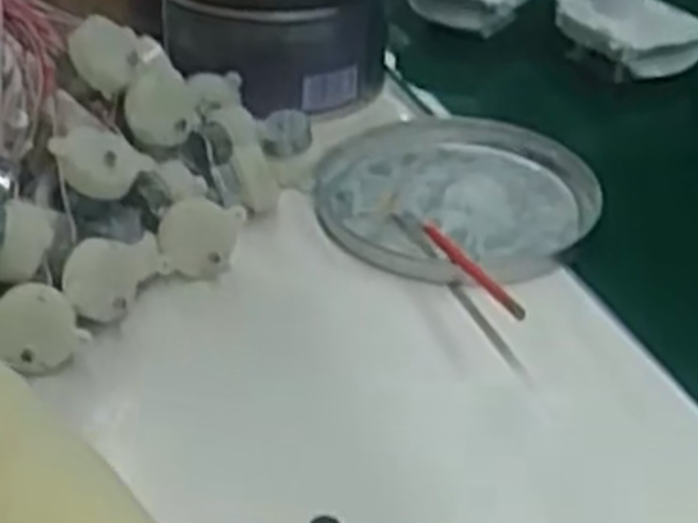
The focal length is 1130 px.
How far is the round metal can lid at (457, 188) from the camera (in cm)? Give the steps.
Edge pixels: (310, 193), (602, 201)
Physical size ≈ 14.2 cm
Size in pixels = √((602 − 310)² + (201 − 193)²) = 292 px
Distance = focal length × physical size ÷ size in pixels = 1130 × 14.2 ÷ 292 = 55.0 cm
